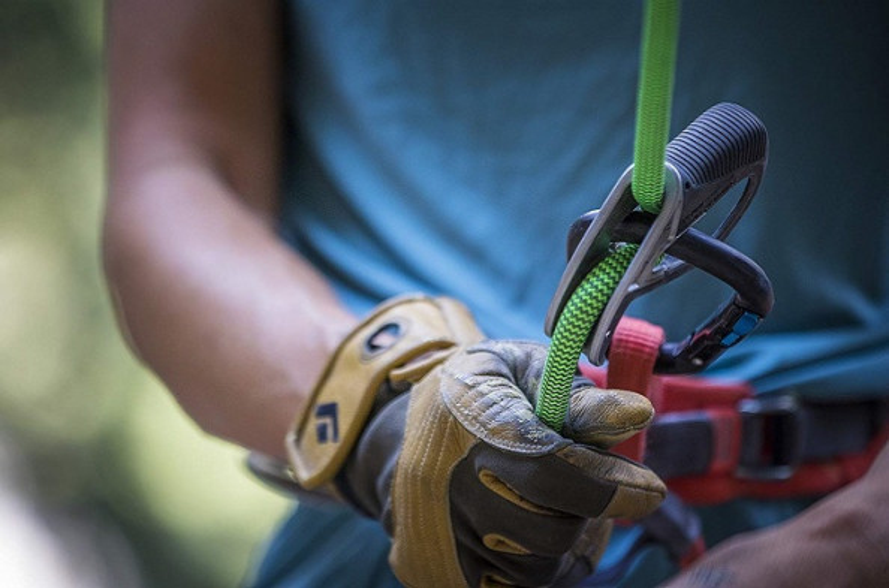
camera range to the glove cuff (millimeters)	899
the leather glove at (467, 452) camera range (millimeters)	810
estimated depth of the metal belay device at (680, 241) (millimeters)	735
depth to the harness buckle (millimeters)	932
camera-to-spot at (615, 59) distance (millimeters)	935
